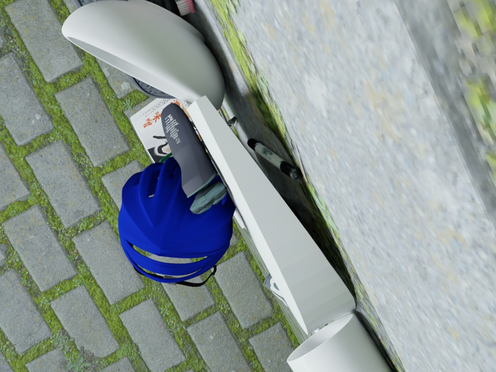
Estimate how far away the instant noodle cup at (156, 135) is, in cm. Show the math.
Opposite edges: (139, 140), (189, 104)
Actual size ≈ 9.4 cm
Size in pixels = √((189 - 139)² + (140 - 104)²) = 62 px
Focal length ≈ 470 px
Distance = focal length × actual size / size in pixels = 470 × 9.4 / 62 = 71.3 cm
